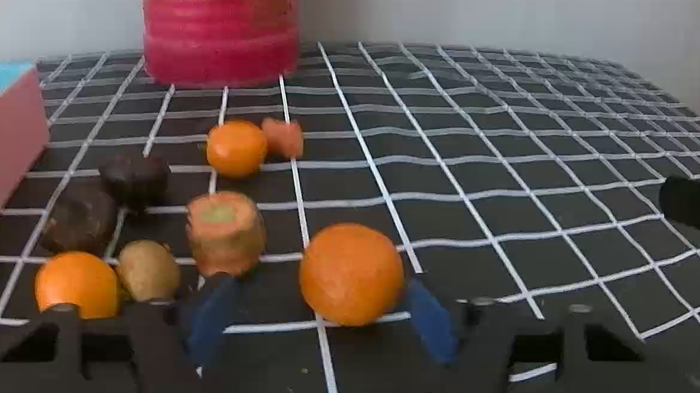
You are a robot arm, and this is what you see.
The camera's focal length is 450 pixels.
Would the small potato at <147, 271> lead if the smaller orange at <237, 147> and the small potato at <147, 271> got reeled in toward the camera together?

Yes

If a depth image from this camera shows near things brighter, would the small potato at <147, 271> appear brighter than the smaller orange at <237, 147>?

Yes

